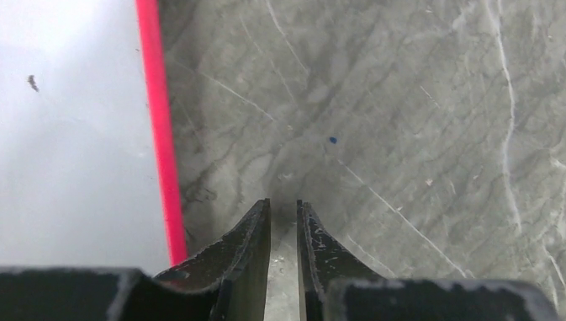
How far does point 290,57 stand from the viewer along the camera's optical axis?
145 mm

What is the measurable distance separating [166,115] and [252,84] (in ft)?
0.119

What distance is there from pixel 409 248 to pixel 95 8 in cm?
16.4

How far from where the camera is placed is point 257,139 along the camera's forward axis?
151 millimetres

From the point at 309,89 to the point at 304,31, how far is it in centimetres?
2.3

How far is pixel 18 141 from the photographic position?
14.9cm

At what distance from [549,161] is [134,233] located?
190 millimetres

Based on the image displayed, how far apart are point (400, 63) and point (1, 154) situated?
0.167m

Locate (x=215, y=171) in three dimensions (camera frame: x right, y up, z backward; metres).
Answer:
(-0.028, -0.005, -0.153)

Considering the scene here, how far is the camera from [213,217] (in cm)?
15.7

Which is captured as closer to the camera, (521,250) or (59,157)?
(59,157)

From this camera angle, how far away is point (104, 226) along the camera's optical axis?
6.15 inches

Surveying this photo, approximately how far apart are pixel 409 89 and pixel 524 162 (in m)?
0.066

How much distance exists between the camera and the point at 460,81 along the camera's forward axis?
0.499 ft

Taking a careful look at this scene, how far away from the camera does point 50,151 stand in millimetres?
150

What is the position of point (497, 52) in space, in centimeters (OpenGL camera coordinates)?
(9.2, 4.6, -15.1)

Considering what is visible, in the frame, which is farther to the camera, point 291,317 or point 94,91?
point 291,317

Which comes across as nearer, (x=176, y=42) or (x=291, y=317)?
(x=176, y=42)

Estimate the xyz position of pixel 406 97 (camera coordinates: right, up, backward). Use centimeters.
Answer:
(5.2, 2.7, -15.2)

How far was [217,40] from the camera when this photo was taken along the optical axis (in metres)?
0.142

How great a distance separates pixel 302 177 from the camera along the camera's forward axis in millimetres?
156
